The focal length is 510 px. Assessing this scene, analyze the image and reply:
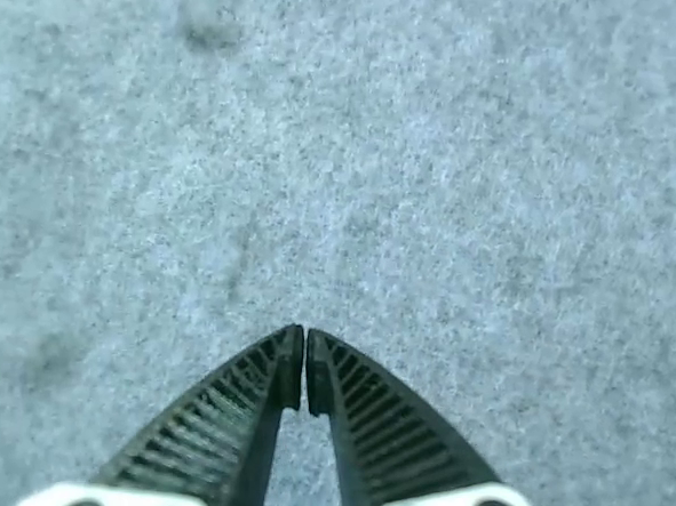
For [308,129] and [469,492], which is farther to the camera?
[308,129]

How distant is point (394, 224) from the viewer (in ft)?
0.512

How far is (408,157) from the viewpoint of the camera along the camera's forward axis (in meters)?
0.162

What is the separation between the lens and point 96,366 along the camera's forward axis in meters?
0.151

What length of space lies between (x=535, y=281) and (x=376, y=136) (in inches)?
2.59

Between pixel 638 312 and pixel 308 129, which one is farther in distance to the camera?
pixel 308 129

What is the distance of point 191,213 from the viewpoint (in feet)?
0.532

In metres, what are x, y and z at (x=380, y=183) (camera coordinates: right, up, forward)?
(0.013, 0.022, 0.160)

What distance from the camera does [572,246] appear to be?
0.150m

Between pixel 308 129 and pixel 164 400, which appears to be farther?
pixel 308 129

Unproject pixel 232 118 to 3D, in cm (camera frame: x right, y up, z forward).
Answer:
(-3.5, 4.5, 17.0)

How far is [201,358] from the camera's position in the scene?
149 mm

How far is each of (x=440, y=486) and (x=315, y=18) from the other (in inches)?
6.12

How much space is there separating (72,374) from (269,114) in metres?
0.099

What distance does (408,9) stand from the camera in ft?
0.580

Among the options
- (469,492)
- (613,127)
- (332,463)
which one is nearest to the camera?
(469,492)

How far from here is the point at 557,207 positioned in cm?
15.4

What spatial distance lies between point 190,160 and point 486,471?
12.8cm

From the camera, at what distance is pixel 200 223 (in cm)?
16.1

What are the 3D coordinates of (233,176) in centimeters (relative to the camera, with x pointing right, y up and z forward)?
(-3.3, 2.5, 16.5)

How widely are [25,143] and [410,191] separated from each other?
0.128 meters

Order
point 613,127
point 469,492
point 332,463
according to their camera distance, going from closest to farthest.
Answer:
point 469,492
point 332,463
point 613,127
